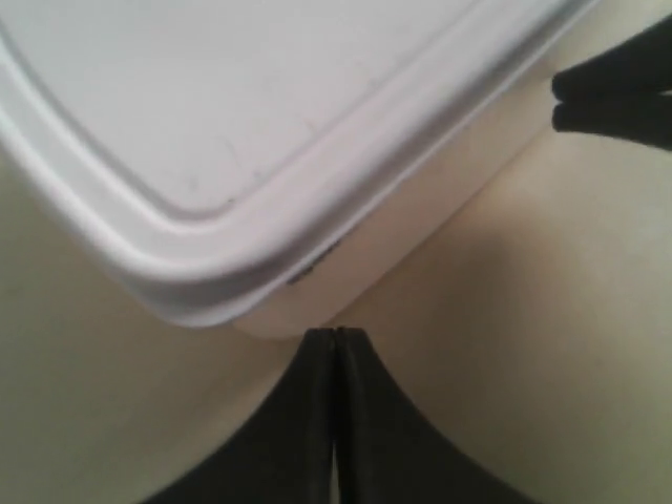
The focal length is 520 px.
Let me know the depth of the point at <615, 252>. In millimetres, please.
~141 millimetres.
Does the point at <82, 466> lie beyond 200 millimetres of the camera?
No.
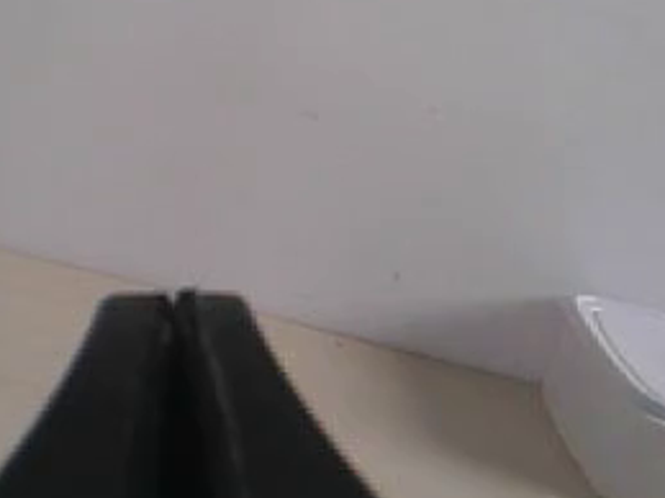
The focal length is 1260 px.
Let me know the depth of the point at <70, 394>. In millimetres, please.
~96 millimetres.
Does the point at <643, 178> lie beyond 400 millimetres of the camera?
Yes.
